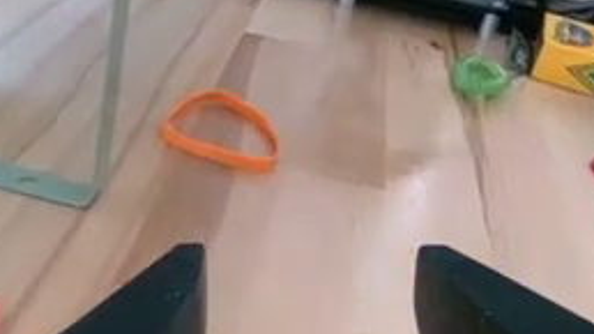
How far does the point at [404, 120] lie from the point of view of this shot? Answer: 0.41 m
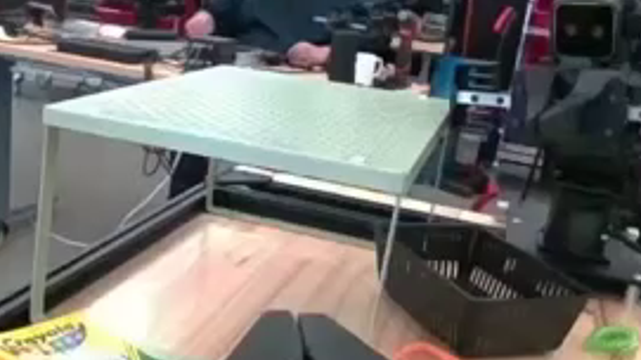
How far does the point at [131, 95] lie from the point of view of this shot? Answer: 0.54 m
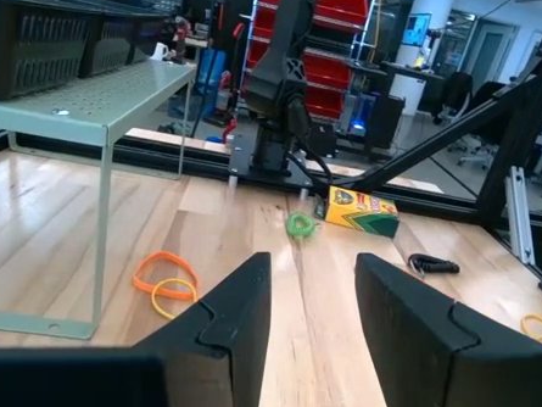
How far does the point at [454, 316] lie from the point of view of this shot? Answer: 0.07 m
